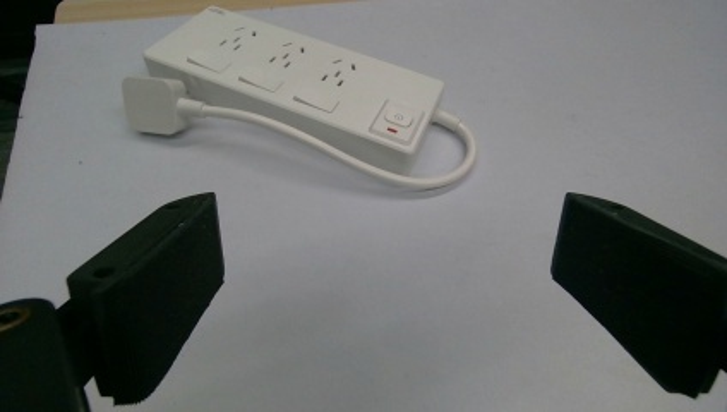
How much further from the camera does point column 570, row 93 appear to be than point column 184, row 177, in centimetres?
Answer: 9.3
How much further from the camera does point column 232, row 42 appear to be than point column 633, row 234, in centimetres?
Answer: 21.4
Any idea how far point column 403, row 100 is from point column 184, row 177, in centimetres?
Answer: 15.9
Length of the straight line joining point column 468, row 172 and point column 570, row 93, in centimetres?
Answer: 15.2
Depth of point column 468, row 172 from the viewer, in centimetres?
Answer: 26.6
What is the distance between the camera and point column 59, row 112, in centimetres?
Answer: 26.4
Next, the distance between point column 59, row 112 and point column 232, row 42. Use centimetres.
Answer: 13.3
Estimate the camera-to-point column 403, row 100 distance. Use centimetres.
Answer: 26.9
